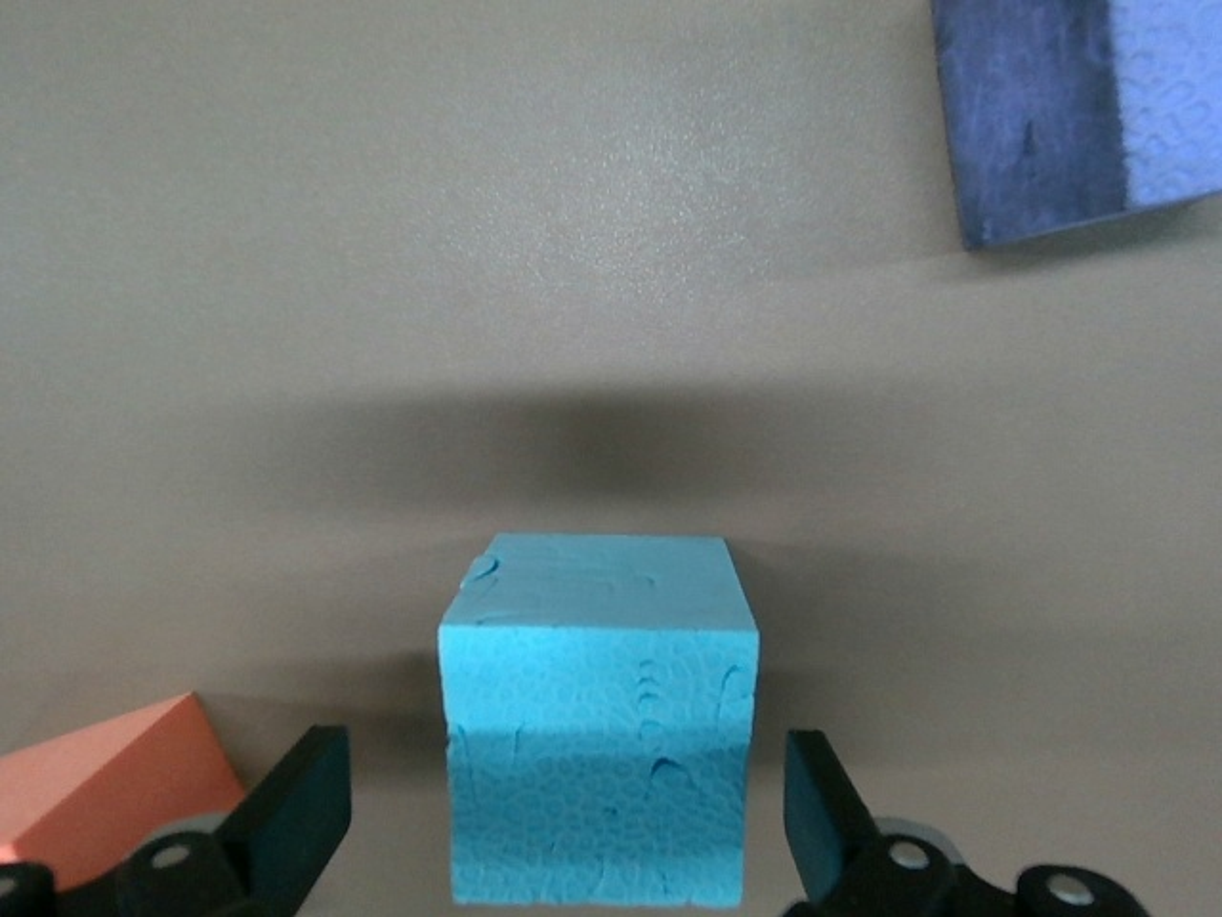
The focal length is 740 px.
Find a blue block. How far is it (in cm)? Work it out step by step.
Location: (600, 654)
Endpoints: (448, 717), (751, 722)
Size in the image = √((751 − 448)² + (722 − 717)²) = 303 px
Actual size ≈ 5.6 cm
Depth = focal length × actual size ÷ size in the image = 740 × 5.6 ÷ 303 = 13.7 cm
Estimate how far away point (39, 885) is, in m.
0.097
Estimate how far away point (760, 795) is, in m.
0.206
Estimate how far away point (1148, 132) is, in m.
0.120
